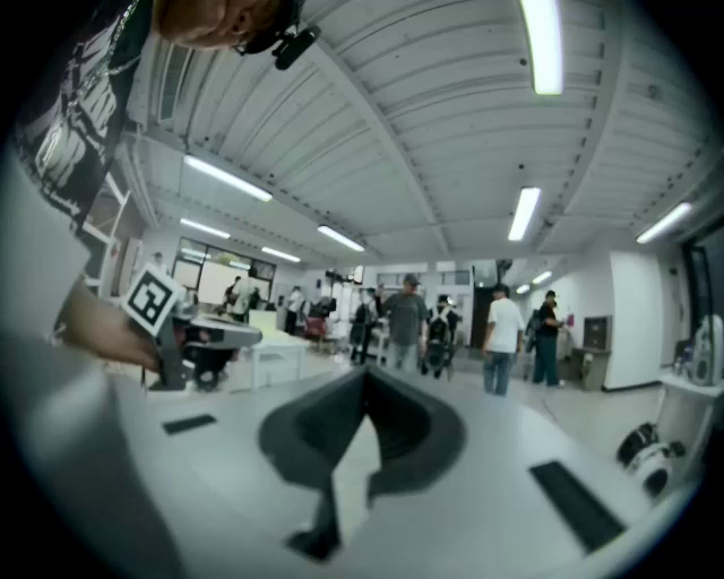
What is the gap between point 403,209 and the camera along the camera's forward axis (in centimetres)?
269.6

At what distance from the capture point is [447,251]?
3.63 m

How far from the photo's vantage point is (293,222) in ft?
11.35

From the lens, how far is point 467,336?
4.94m

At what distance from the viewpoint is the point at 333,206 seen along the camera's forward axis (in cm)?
279.5

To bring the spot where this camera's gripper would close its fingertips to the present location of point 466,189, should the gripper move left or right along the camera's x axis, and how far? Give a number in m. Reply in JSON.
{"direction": "right", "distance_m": 1.348}

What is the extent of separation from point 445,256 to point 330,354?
3.83 m

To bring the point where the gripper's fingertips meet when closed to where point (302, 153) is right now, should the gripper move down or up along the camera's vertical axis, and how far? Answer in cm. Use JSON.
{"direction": "up", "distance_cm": 163.8}

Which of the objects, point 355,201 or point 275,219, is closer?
point 355,201

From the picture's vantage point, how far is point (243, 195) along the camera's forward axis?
2.44 metres

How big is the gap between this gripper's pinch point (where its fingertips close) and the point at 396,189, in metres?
2.57

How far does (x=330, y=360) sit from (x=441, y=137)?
4.29 metres

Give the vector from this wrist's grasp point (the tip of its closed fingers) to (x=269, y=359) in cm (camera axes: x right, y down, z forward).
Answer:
(-98.4, 70.5, 138.1)

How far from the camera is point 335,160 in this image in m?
1.77

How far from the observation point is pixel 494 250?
3.34 m

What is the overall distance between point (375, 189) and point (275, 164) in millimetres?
1432

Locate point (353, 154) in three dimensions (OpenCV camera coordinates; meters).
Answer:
(-0.166, -1.503, 1.672)

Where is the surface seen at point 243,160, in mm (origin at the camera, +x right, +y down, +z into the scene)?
(-1664, -1667, 1658)

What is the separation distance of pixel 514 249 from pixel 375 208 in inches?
126.90

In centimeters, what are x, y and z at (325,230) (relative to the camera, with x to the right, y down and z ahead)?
(-77.1, -97.9, 292.7)

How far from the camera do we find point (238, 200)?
102.20 inches

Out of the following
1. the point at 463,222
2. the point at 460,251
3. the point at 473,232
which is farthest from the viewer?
the point at 460,251

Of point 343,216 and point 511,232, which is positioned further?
point 343,216

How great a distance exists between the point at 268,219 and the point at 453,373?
5.25 m

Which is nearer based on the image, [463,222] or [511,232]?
[511,232]

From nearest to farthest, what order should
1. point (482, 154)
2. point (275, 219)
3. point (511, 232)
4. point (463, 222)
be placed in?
point (482, 154) → point (511, 232) → point (463, 222) → point (275, 219)

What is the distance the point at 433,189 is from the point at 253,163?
98.59 inches
